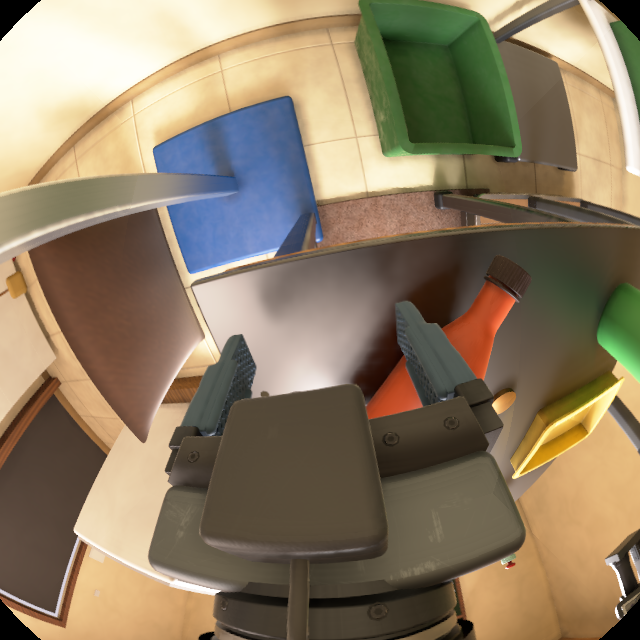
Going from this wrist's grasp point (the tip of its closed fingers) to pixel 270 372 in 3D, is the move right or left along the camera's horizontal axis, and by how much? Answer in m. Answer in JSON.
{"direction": "left", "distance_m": 0.044}

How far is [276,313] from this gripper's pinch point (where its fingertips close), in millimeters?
48

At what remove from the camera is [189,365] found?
1226 mm

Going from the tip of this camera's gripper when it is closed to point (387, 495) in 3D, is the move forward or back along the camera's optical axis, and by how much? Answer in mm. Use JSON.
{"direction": "back", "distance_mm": 110}

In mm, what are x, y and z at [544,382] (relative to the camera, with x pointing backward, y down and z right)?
(-240, 83, 298)

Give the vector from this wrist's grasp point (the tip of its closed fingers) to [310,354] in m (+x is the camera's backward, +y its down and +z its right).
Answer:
(-0.049, 0.017, -0.009)

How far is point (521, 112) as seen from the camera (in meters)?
0.518

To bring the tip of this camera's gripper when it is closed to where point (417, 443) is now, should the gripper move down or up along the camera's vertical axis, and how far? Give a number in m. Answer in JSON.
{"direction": "down", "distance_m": 0.022}

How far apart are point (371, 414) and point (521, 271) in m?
0.150

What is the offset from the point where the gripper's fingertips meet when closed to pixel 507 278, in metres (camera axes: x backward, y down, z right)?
(0.026, -0.038, 0.119)

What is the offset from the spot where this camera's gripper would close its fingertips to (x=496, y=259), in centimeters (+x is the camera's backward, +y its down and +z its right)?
(1.7, -5.2, 11.8)

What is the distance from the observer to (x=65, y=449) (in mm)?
1329

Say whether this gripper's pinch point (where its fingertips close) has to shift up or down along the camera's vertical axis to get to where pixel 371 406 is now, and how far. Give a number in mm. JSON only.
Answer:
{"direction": "down", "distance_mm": 58}

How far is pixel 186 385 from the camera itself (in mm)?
1200

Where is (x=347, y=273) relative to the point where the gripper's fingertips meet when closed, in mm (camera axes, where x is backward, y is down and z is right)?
(-16, -43, 18)

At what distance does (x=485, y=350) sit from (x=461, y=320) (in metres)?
0.027

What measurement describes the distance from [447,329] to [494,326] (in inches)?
1.35

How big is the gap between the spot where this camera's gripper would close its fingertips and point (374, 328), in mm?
56

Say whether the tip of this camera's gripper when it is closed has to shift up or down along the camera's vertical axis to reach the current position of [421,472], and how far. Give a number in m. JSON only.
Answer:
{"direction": "down", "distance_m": 0.026}

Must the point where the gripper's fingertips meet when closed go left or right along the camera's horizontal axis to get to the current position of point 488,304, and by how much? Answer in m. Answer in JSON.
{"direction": "right", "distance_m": 0.111}
